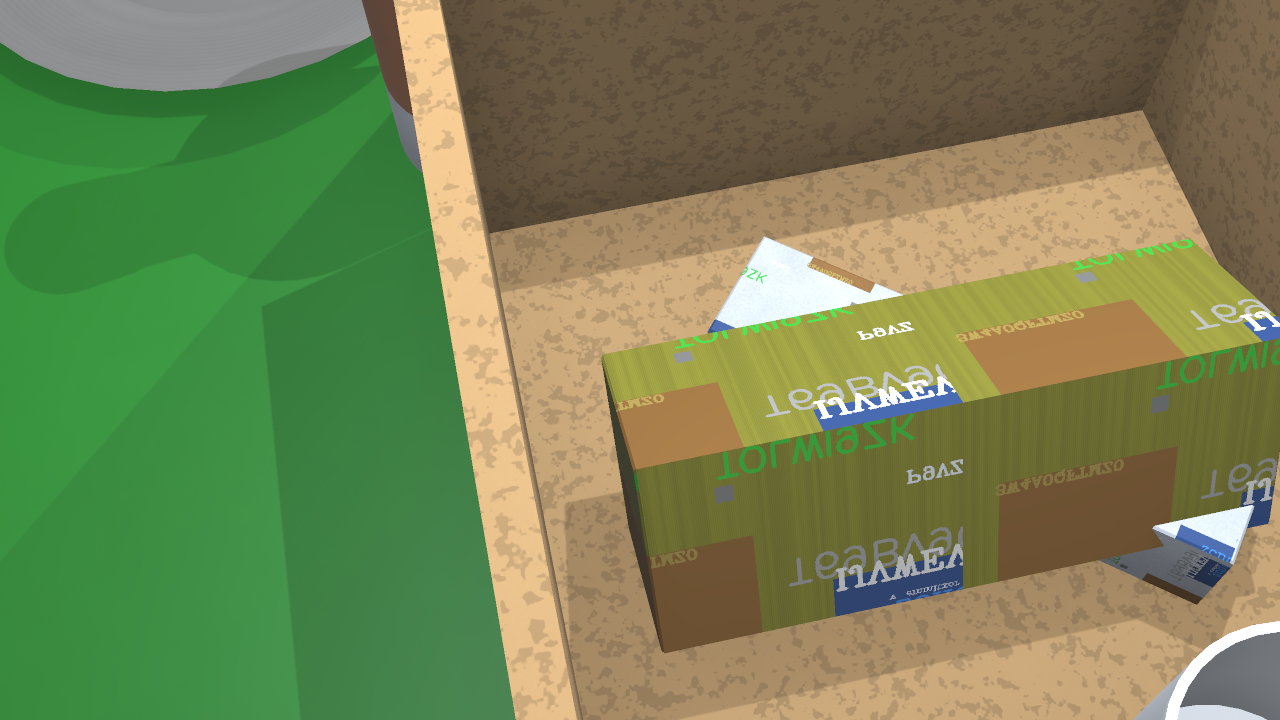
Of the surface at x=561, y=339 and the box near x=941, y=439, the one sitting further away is the surface at x=561, y=339.
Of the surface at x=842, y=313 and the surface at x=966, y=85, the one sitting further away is the surface at x=966, y=85.
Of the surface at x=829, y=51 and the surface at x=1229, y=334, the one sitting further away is the surface at x=829, y=51.
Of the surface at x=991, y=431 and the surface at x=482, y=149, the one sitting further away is the surface at x=482, y=149.
